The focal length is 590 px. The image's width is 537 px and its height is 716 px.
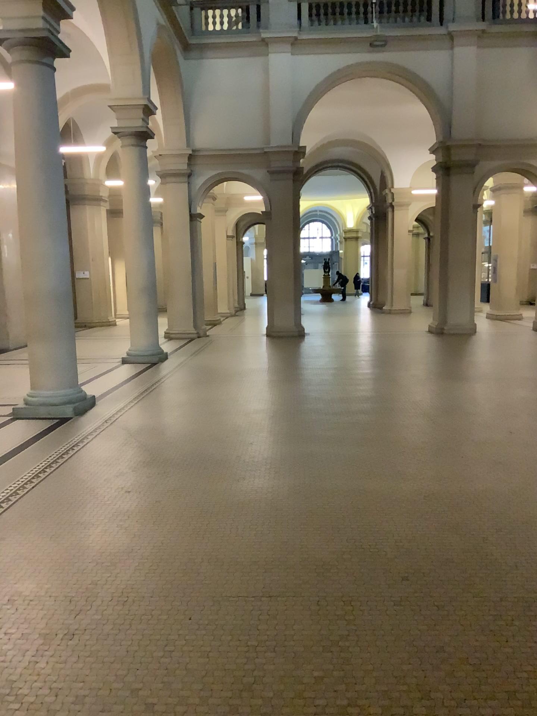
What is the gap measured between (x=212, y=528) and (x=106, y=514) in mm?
774

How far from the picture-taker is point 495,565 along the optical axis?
3156 millimetres

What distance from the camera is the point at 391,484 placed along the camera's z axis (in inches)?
174

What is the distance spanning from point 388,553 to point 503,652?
0.92 meters

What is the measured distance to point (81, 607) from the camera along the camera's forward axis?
2842 mm

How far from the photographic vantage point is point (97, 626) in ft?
8.79

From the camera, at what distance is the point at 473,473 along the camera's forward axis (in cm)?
459

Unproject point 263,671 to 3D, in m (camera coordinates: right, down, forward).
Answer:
(-0.02, 1.27, 2.35)

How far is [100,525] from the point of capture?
377 centimetres

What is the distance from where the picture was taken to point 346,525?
370 cm

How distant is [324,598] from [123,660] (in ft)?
3.17

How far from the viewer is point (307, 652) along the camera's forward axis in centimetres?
246

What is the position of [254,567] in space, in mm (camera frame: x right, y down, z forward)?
(-69, 1168, 3188)

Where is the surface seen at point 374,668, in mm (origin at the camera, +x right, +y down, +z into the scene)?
(426, 1262, 2355)

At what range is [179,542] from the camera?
3510 millimetres
